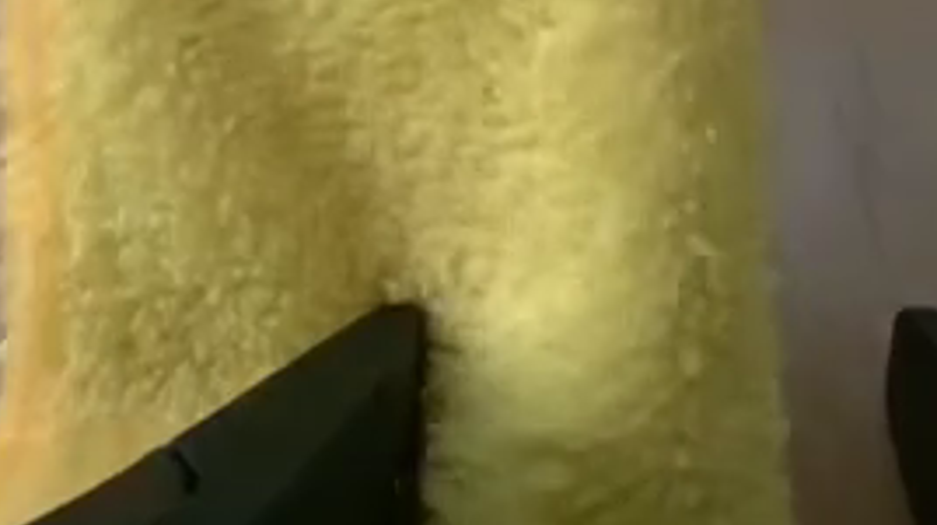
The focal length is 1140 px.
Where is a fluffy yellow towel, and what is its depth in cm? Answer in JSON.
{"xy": [375, 71], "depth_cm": 10.3}
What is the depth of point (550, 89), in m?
0.100
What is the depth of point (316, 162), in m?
0.104
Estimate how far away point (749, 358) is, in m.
0.098
